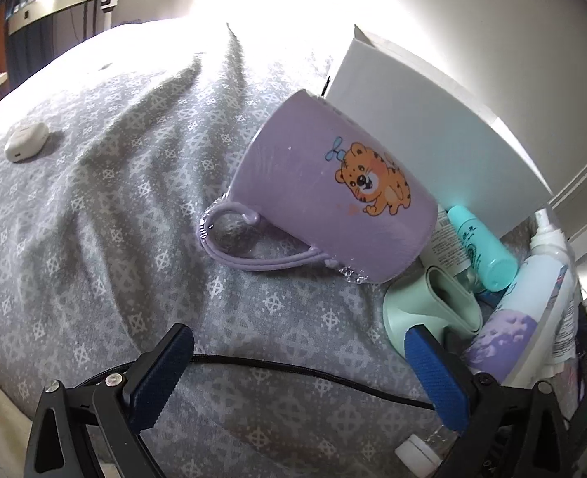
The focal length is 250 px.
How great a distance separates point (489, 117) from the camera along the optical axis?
12.45 inches

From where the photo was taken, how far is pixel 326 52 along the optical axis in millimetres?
368

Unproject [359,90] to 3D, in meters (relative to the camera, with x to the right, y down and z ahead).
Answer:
(0.056, -0.128, 0.189)

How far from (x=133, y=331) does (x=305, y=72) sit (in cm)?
34.5

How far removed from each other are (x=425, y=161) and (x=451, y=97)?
0.074m

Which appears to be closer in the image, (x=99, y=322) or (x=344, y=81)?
(x=99, y=322)

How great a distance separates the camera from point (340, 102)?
20.1 centimetres

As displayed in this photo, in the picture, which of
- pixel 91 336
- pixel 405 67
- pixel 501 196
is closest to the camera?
pixel 91 336

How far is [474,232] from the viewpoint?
21.3cm

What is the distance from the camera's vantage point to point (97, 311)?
0.111 meters

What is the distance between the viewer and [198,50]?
0.259 m

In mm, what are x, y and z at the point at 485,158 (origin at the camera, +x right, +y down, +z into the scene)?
(197, -87, 200)

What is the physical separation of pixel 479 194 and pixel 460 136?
3.33 inches

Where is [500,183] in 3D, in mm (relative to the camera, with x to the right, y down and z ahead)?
(235, -68, 215)

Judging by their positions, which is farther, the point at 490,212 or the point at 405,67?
the point at 490,212

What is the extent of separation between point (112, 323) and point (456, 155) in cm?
31.0

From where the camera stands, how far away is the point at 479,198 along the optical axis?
240mm

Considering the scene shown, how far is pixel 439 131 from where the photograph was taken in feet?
0.638

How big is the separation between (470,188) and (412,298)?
0.173 metres

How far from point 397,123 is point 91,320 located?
0.276 m

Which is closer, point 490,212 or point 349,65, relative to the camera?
point 349,65

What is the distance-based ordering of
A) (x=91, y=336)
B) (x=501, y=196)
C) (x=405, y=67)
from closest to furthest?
(x=91, y=336) < (x=405, y=67) < (x=501, y=196)

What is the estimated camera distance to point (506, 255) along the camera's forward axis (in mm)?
175
